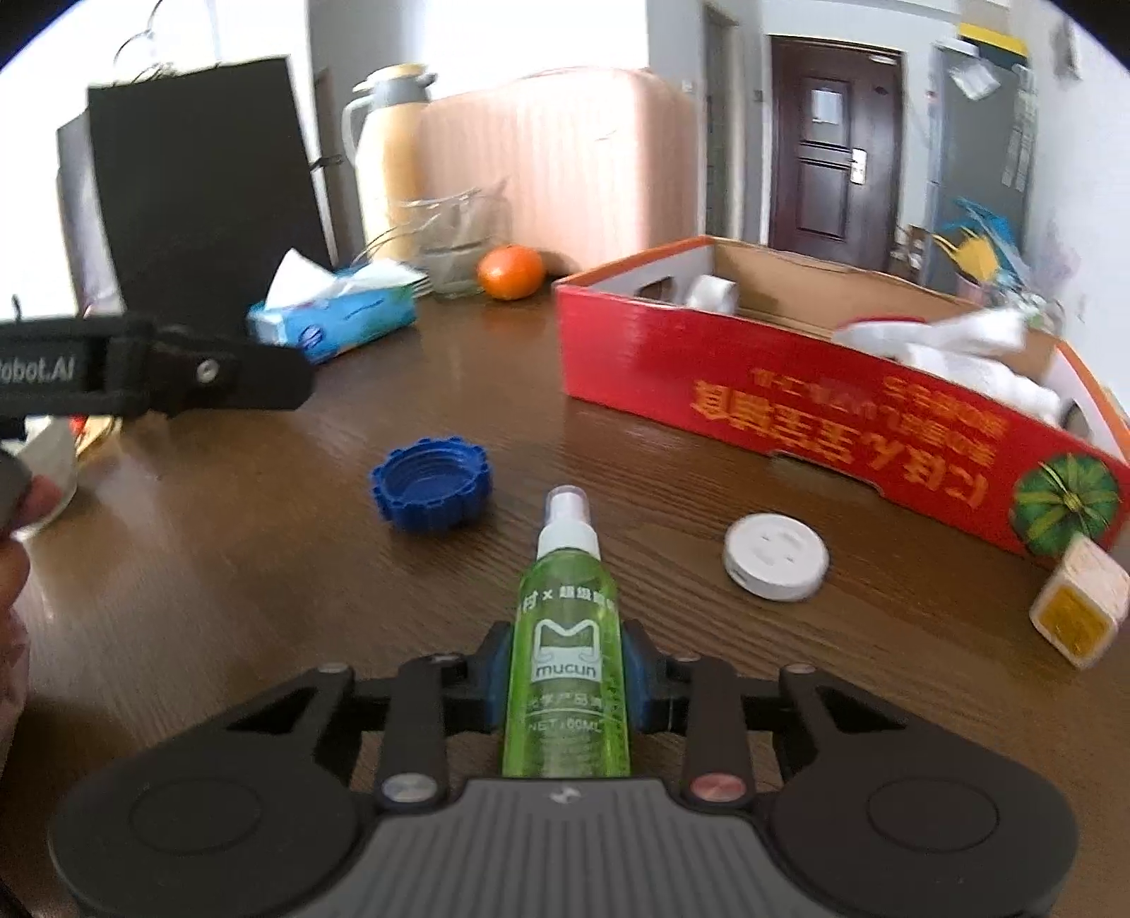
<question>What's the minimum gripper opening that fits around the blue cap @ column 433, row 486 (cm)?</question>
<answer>approx. 5.1 centimetres</answer>
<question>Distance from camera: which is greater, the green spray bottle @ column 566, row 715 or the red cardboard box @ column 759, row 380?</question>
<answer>the red cardboard box</answer>
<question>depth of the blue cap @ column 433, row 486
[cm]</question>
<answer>approx. 23.2 centimetres</answer>
